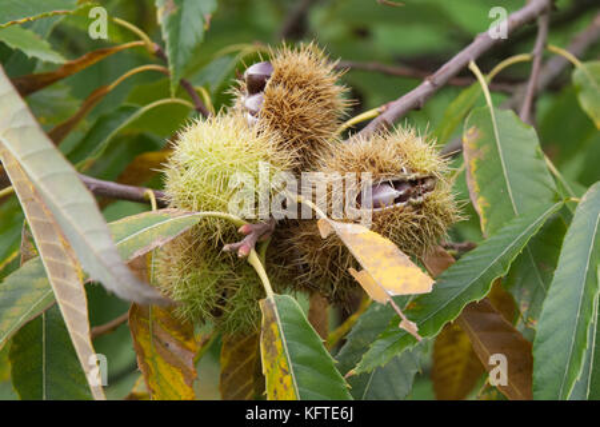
longest side of the leaf stem at x=260, y=272 - 2 centimeters.
the brown dried leaf at x=67, y=70-the yellow leaf at x=380, y=266 closer to camera - The yellow leaf.
proximity winner the green leaf at x=514, y=195 vs the leaf stem at x=260, y=272 - The leaf stem.
the green leaf at x=514, y=195 ↔ the leaf stem at x=260, y=272 distance - 15 centimeters.
the green leaf at x=514, y=195 width, estimated - 4 centimeters.
